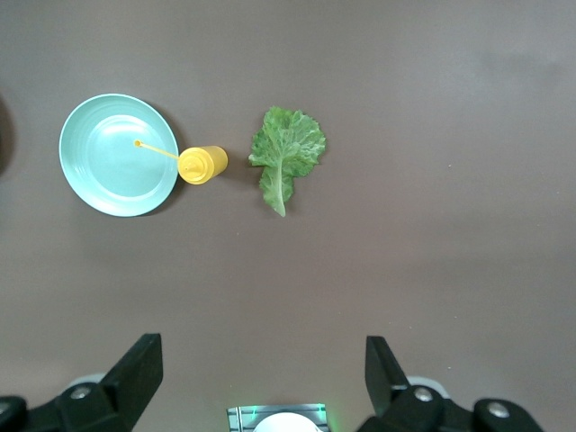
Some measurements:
From this photo, how wide is the mint-green plate in centimeters?
16.8 centimeters
Now find how far the yellow squeeze bottle @ [201, 165] is from the mint-green plate @ [117, 156]. (Unit: centimeters)
23.3 centimeters
Quick one: depth of the yellow squeeze bottle in centimeters?
44.3 centimeters
What's the depth to the green lettuce leaf in centimeters?
56.7 centimeters
